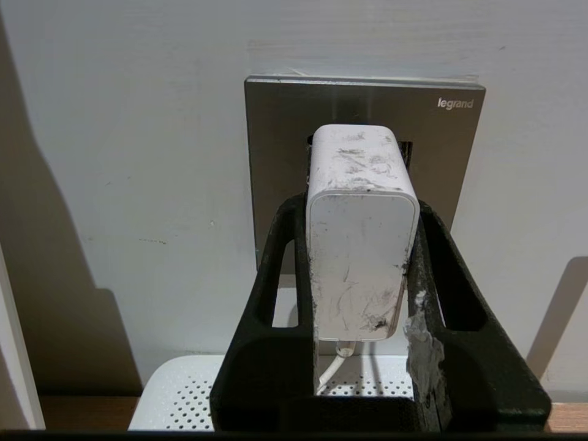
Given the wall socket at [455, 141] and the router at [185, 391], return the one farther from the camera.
The more distant is the router.

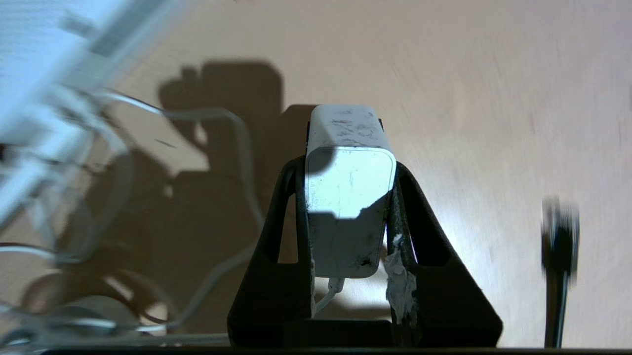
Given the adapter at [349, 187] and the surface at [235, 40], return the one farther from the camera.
The more distant is the surface at [235, 40].

